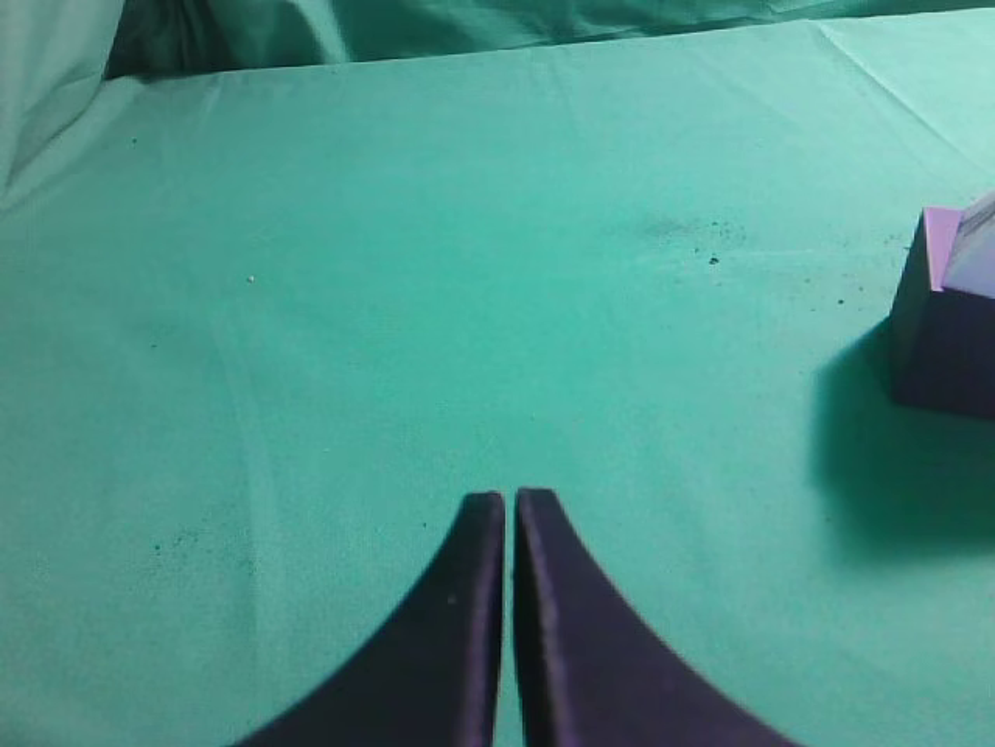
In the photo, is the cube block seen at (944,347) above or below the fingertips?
Above.
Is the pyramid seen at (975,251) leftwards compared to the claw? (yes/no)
No.
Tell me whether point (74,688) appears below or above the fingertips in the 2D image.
Below.
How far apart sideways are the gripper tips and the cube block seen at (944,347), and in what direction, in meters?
Right by 0.169 m.
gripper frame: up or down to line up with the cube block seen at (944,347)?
Down.
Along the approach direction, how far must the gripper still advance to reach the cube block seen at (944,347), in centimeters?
17.9 cm.
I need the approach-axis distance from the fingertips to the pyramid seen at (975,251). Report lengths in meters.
0.185 m.
